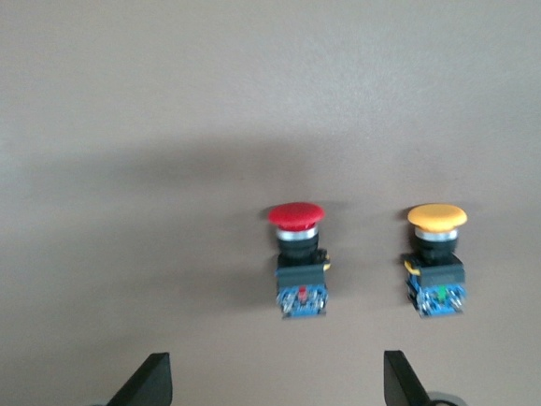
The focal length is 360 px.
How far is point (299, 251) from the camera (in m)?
0.24
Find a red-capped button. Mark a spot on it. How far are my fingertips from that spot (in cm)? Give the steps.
Where the fingertips would meet: pixel (277, 357), depth ≈ 16.4 cm
Red-capped button: pixel (295, 217), depth ≈ 23.6 cm
Ahead = object depth - fingertip depth = 23.6 - 16.4 = 7.2 cm
Right of the fingertips ≈ 0.7 cm
Down from the fingertips ≈ -6.5 cm
Distance = √(ahead² + right² + down²) = √(7.2² + 0.7² + (-6.5)²) = 9.7 cm
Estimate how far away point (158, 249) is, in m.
0.27
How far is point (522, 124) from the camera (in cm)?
25.8
